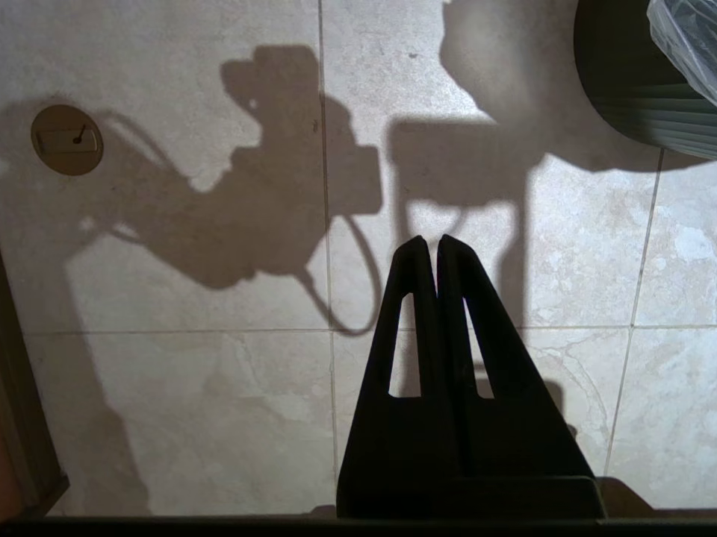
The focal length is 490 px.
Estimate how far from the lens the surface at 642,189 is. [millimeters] 433 millimeters
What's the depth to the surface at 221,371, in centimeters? 50.3 centimeters
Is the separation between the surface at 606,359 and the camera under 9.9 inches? no
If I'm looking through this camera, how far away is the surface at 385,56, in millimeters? 410 millimeters
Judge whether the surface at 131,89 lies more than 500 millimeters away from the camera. no
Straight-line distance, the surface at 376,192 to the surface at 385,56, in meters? 0.115 meters
